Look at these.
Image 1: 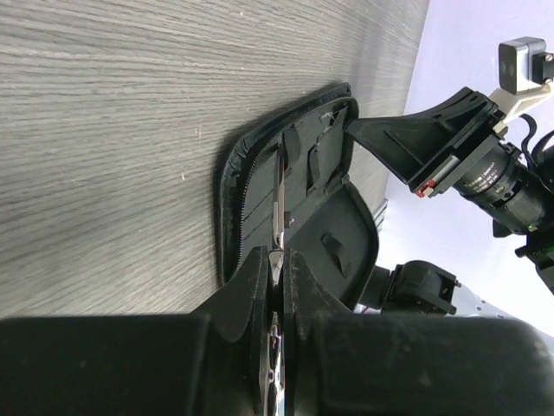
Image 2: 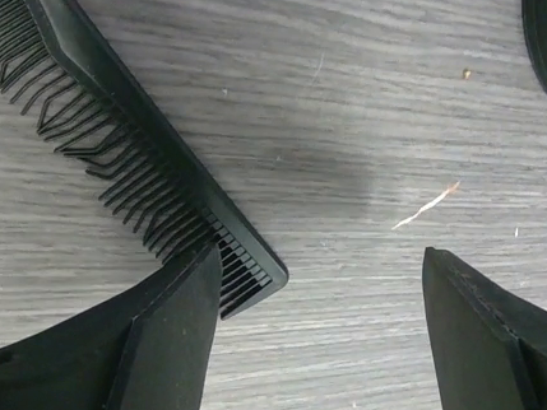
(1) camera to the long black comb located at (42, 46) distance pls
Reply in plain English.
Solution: 12.1 centimeters or so.
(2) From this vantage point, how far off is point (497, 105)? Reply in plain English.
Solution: The depth is 16.3 centimeters.
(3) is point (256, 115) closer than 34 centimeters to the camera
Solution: yes
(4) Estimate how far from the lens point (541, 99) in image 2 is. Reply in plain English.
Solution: 16.7 centimeters.
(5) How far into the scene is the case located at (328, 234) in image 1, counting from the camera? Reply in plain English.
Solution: 34.0 centimeters or so.
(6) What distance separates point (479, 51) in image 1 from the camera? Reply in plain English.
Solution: Approximately 65.9 centimeters.
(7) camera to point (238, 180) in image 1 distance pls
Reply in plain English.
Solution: Depth: 21.3 centimeters.
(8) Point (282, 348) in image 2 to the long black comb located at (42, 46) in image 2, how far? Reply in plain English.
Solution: Estimated: 11.2 centimeters.
